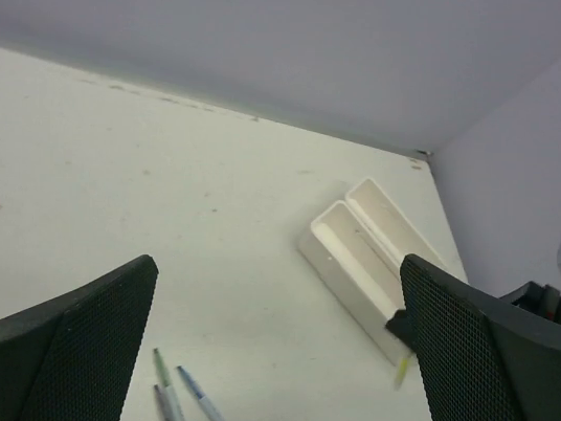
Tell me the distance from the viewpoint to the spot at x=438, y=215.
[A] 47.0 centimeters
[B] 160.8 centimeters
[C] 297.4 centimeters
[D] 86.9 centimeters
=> D
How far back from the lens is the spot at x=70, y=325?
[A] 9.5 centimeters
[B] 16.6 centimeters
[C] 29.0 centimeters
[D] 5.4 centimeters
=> A
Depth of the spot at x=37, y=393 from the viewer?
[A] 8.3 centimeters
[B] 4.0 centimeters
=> A
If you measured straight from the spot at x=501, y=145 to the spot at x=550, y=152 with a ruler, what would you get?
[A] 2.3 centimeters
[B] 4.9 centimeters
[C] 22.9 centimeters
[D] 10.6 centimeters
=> D
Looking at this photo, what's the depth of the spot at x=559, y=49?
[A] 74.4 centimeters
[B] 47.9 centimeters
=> A
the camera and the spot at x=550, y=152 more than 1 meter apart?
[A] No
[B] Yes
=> A
